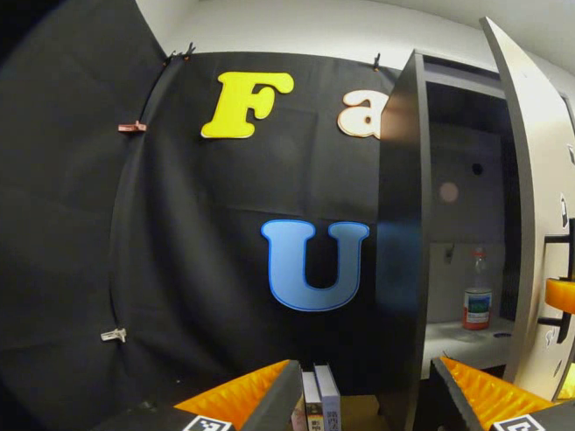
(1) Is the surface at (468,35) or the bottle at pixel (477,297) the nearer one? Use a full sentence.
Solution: The surface at (468,35) and the bottle at pixel (477,297) differ in depth, and the closer of them is the bottle at pixel (477,297).
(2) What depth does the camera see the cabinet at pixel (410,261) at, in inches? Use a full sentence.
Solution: The distance from the camera to the cabinet at pixel (410,261) is 15.5 in.
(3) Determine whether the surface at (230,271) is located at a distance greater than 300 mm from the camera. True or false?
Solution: true
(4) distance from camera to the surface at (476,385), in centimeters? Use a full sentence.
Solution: In camera coordinates, the surface at (476,385) has a depth of 8.2 cm.
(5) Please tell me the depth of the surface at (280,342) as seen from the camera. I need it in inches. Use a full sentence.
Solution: Along the camera's viewing axis, the surface at (280,342) is 30.7 in out.
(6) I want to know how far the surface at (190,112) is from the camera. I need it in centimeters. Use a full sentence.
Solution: The distance from the camera to the surface at (190,112) is 89.1 cm.
